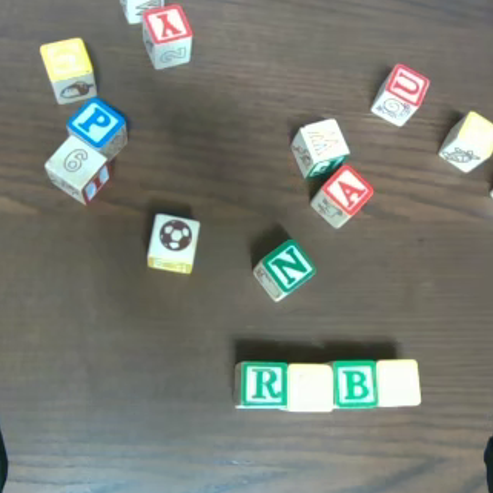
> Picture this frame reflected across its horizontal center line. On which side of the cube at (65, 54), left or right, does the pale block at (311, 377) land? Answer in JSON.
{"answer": "right"}
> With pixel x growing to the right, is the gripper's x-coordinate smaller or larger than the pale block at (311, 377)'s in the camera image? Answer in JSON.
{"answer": "smaller"}
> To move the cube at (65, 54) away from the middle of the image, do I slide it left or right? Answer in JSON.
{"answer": "left"}
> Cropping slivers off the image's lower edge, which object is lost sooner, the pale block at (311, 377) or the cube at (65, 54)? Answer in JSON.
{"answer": "the pale block"}
